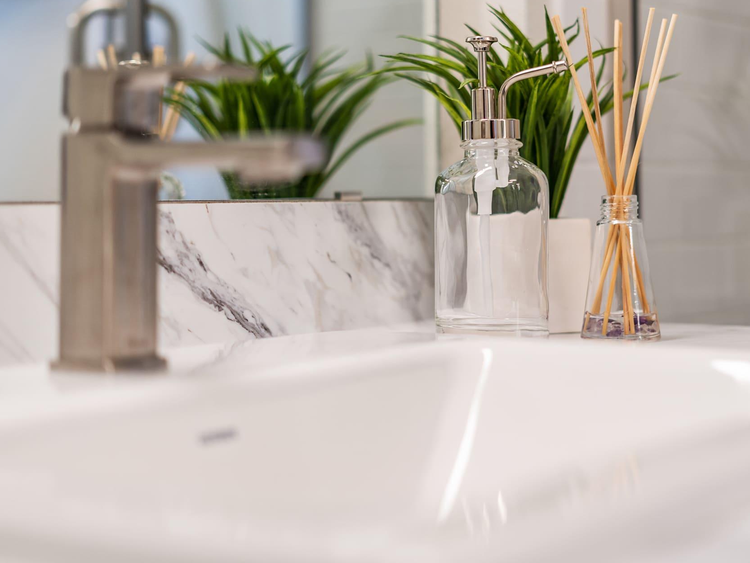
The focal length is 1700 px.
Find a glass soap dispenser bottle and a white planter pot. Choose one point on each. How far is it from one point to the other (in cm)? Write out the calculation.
Glass soap dispenser bottle: at (492, 221), depth ~ 107.1 cm
White planter pot: at (568, 272), depth ~ 112.2 cm
Difference in the image plane ~ 6.1 cm
Depth difference = 112.2 - 107.1 = 5.1 cm
Distance = sqrt(difference in the image plane**2 + depth difference**2) = sqrt(6.1**2 + 5.1**2) = 8.0 cm
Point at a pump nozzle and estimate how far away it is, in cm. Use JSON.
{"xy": [496, 99], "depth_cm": 107.3}
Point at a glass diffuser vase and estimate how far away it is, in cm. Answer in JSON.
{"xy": [620, 277], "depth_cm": 106.2}
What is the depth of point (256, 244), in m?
1.07
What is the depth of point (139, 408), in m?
0.82
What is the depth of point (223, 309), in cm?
103.9
